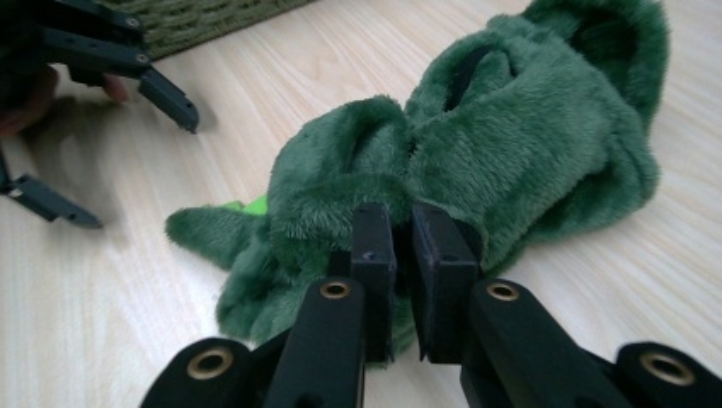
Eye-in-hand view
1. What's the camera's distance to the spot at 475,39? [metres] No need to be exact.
approx. 0.19m
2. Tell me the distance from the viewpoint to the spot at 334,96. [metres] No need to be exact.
approx. 0.26m
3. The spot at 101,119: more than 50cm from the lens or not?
no
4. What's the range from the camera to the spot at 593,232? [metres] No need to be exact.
approx. 0.19m
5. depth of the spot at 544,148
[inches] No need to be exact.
approx. 6in
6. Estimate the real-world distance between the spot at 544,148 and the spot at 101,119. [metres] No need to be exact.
approx. 0.29m
